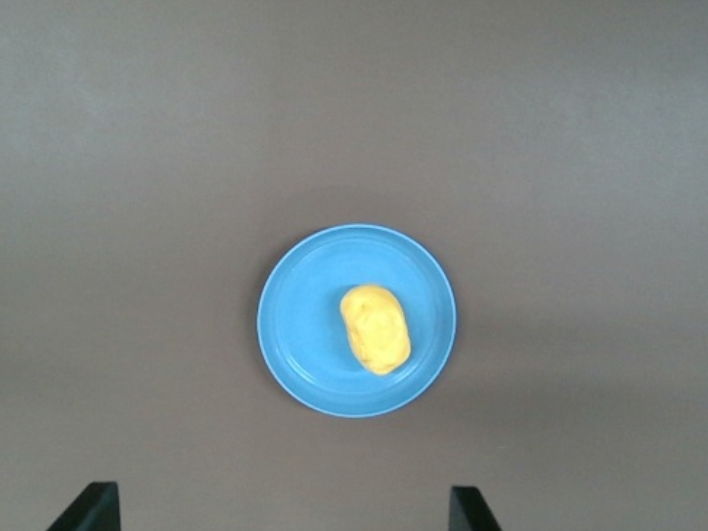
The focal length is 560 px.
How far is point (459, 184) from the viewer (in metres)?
0.57

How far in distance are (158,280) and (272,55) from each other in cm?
24.6

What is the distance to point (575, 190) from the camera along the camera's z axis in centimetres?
58.1

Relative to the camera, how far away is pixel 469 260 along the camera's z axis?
582 mm

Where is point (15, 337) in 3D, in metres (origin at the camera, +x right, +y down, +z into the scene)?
(-0.348, 0.073, 0.554)

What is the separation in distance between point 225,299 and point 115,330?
4.66 inches

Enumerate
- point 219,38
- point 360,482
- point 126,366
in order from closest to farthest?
point 219,38 < point 126,366 < point 360,482

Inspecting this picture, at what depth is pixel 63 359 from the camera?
561 millimetres

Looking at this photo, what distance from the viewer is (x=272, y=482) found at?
1.961 ft

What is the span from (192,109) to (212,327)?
21.6 cm

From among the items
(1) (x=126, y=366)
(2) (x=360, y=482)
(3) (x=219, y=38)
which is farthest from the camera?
(2) (x=360, y=482)

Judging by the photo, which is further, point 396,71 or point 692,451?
point 692,451

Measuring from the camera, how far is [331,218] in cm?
56.4

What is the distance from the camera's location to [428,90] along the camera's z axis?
55.6 centimetres

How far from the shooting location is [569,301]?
1.957 feet

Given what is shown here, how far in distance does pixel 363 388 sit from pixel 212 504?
21.3 centimetres

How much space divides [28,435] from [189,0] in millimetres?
471

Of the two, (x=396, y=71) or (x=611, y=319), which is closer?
(x=396, y=71)

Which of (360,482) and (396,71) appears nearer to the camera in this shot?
(396,71)

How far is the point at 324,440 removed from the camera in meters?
0.59

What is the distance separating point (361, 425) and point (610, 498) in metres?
0.30

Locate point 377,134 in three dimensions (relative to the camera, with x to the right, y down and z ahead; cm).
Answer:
(2.3, -12.8, 55.7)

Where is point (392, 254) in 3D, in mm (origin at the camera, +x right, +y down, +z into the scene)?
(38, -10, 567)
